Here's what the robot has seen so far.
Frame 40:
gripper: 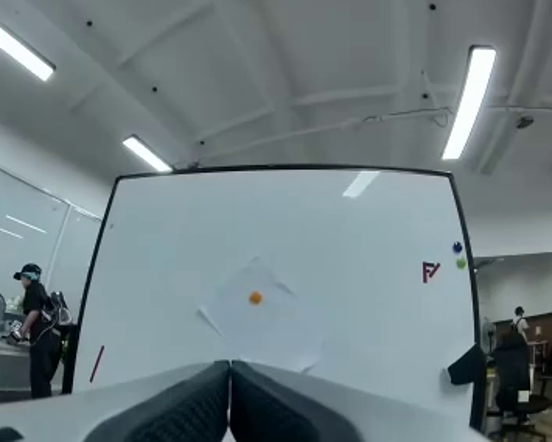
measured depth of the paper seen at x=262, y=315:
1.9 ft
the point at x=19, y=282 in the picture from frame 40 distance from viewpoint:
5.6 ft
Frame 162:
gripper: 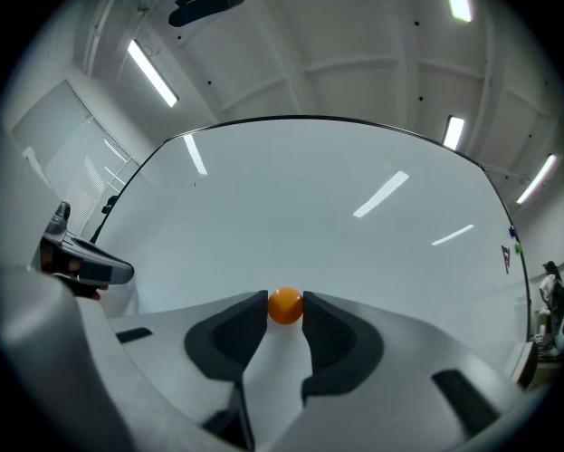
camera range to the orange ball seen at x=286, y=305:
0.3 ft
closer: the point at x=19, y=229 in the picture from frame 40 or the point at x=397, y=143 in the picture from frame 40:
the point at x=19, y=229 in the picture from frame 40
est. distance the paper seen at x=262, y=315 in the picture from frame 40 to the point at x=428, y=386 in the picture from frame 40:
1.6 ft
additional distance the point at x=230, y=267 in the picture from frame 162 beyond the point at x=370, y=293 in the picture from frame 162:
0.1 ft
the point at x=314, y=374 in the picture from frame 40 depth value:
1.7 ft
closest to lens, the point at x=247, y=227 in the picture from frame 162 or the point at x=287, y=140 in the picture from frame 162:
the point at x=247, y=227 in the picture from frame 162
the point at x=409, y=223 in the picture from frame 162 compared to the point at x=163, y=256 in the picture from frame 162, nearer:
the point at x=409, y=223 in the picture from frame 162
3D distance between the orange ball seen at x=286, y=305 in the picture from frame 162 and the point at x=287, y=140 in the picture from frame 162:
0.9 ft
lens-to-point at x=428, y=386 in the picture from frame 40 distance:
1.6 ft
